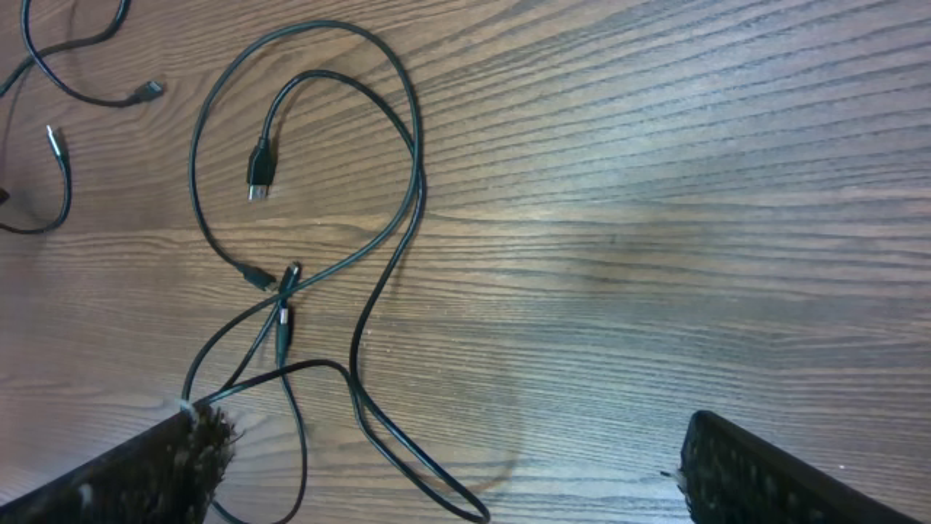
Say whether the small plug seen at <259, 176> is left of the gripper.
yes
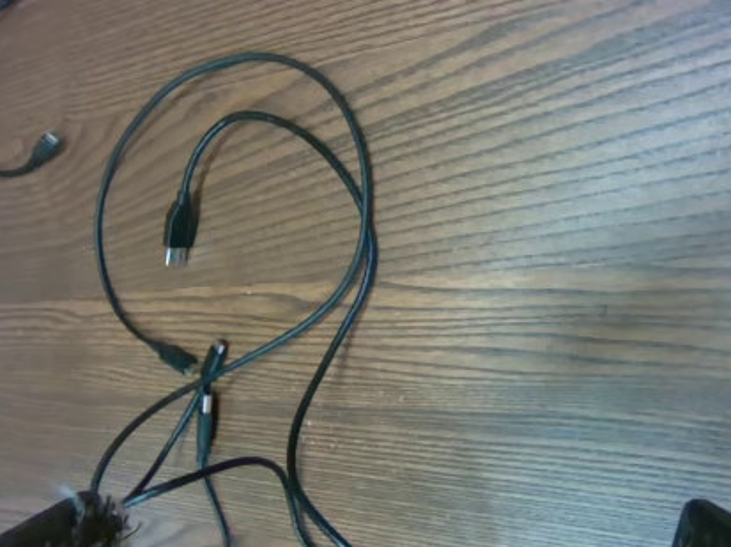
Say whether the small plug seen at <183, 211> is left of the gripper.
yes
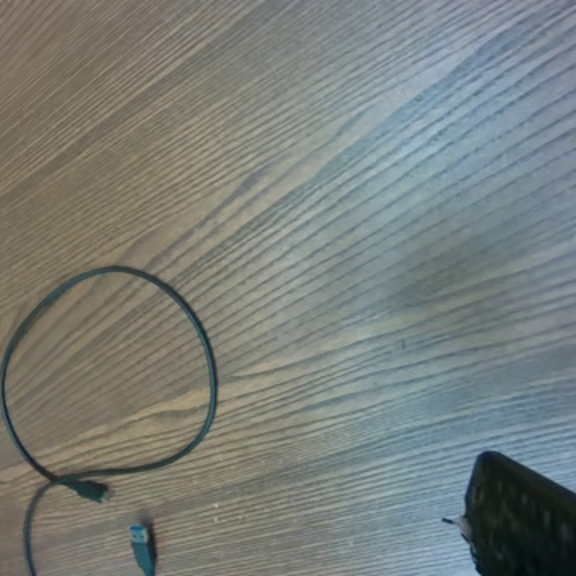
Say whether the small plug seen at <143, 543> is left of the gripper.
yes
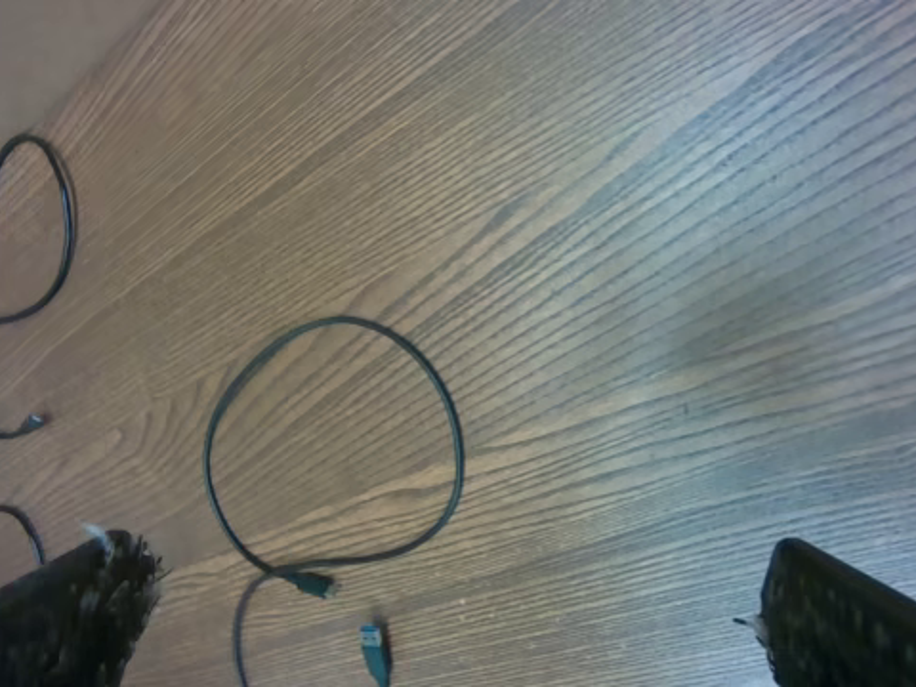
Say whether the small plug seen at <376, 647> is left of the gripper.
yes
